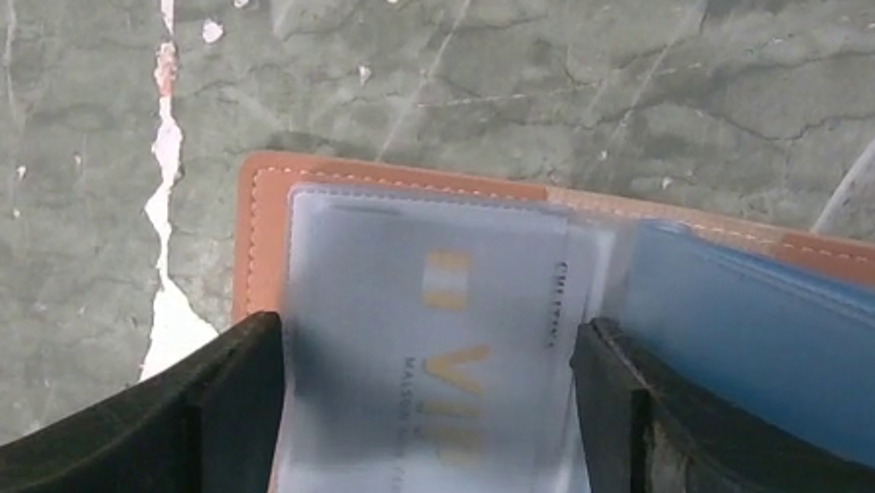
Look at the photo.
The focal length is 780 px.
(1) How far left/right must the TCP travel to sit in line with the card near [430, 426]? I need it in centimetres. Number only. Positive means left.
Solution: +0.3
(2) From the camera, how far is the card near [430, 426]? I need it in centimetres. Number only.
Solution: 15.6
